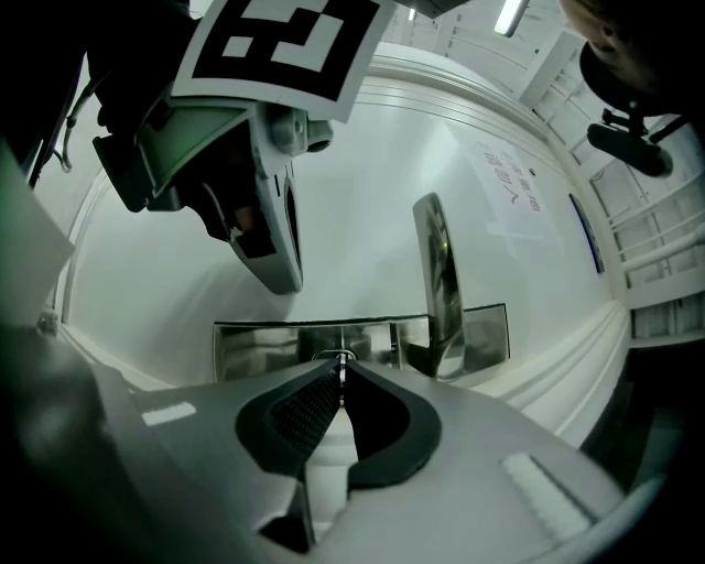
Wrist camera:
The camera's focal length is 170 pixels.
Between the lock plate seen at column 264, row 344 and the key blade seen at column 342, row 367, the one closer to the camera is the key blade.
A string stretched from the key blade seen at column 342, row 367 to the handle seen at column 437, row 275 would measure 8.7 centimeters.
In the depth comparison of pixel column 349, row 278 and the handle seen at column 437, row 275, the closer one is the handle seen at column 437, row 275.
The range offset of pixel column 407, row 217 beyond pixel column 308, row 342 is 4.1 centimeters.
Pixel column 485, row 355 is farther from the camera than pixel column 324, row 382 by 6.1 centimeters.
